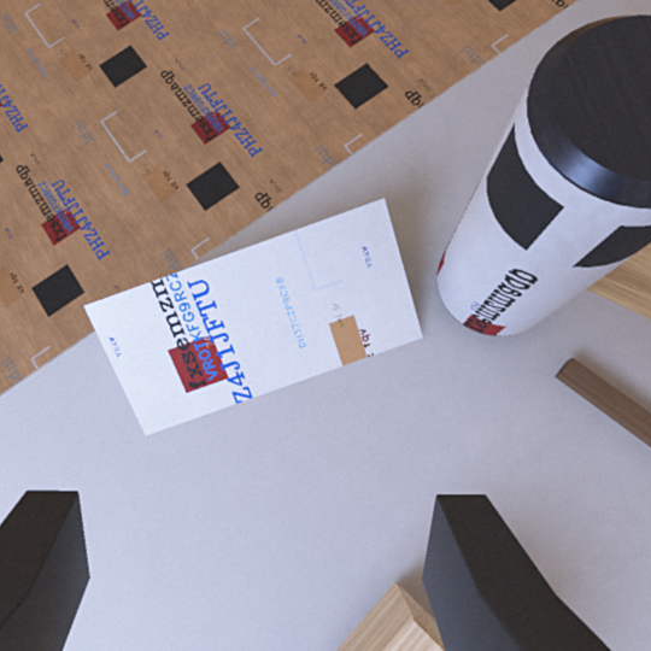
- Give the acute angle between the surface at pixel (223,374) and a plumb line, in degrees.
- 57°
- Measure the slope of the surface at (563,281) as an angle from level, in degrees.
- 90°
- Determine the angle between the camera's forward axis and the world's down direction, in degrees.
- 15°
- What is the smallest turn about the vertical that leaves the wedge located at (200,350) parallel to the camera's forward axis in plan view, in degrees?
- 75°
